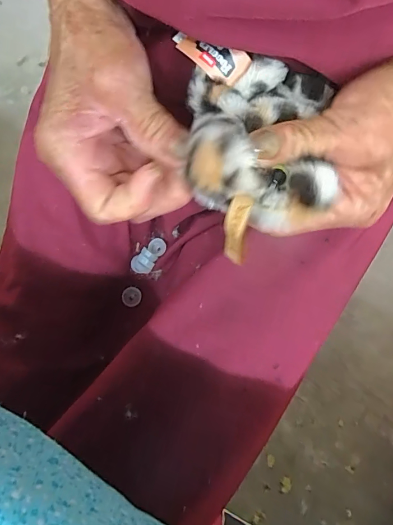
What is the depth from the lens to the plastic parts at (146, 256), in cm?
33.4
